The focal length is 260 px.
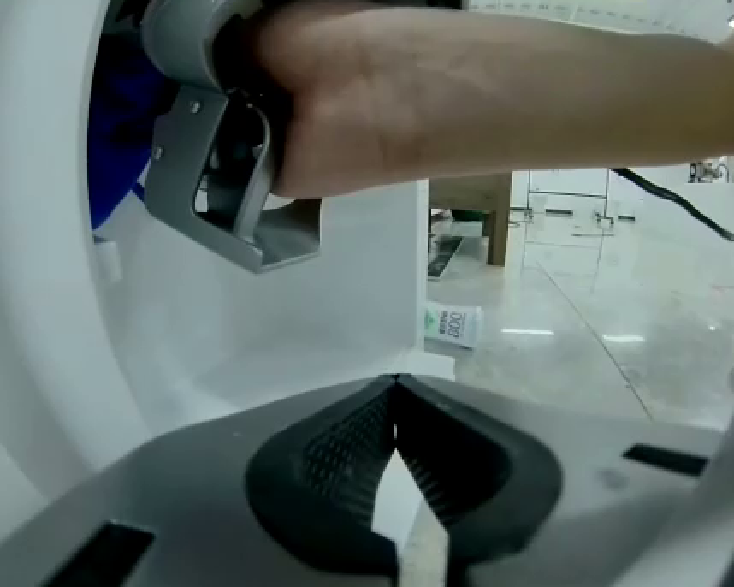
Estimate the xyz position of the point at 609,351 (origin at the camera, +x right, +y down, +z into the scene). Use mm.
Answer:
(392, 112, 325)

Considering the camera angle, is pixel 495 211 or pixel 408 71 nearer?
pixel 408 71

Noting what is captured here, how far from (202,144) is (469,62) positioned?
0.101 meters

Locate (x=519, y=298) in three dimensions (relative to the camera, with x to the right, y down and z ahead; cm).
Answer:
(36.4, 2.1, 56.5)

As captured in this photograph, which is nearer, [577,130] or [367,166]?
[577,130]

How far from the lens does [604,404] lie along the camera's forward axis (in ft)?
0.790

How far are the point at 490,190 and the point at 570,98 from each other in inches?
33.92

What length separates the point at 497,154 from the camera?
72 mm

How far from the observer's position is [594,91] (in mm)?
46

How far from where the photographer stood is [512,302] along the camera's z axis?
552mm

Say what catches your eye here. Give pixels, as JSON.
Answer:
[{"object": "blue cloth", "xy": [118, 148]}]

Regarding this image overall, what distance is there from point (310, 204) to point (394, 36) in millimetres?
93

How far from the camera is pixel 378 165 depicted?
3.46 inches

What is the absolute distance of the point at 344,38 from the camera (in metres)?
0.058

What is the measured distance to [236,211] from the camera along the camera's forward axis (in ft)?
0.320

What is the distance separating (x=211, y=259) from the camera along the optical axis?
21.6 centimetres

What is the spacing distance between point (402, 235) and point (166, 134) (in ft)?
0.644
